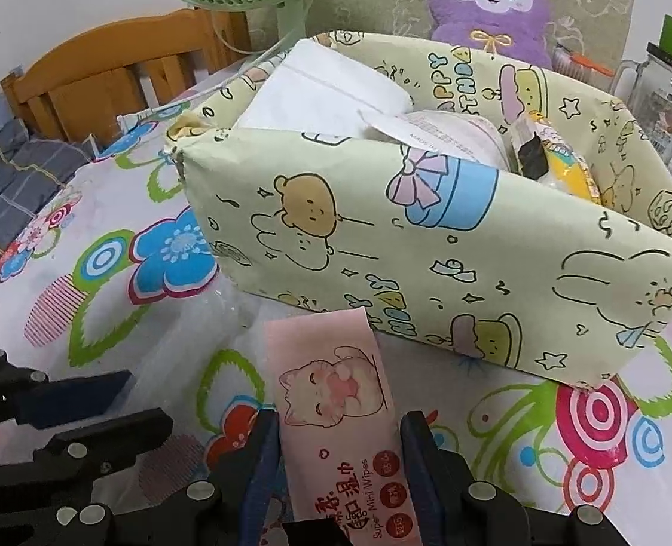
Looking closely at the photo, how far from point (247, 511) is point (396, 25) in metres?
0.575

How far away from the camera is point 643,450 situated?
4.72 inches

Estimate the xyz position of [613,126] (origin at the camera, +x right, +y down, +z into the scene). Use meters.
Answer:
(0.160, -0.094, 0.159)

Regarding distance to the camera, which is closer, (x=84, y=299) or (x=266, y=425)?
(x=266, y=425)

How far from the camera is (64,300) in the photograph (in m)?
0.206

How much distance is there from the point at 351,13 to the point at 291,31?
13.8 centimetres

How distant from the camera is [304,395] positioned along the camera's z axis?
0.386ft

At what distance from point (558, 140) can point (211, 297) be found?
19.9 centimetres

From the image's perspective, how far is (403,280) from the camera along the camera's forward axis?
0.129 metres

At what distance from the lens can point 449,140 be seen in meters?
0.138

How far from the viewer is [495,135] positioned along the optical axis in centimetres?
17.9

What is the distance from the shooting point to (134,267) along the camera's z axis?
0.713 feet

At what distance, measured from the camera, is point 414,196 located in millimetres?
99

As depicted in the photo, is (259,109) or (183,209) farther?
(183,209)

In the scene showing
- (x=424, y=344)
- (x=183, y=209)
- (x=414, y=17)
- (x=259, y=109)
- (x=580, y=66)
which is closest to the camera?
(x=259, y=109)

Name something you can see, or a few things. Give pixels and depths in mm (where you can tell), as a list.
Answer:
- purple plush toy (493, 2)
- pale green cartoon-print fabric box (438, 254): 114 mm

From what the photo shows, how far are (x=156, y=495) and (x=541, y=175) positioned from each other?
0.221 metres

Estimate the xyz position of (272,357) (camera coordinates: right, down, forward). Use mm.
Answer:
(-22, 30, 127)
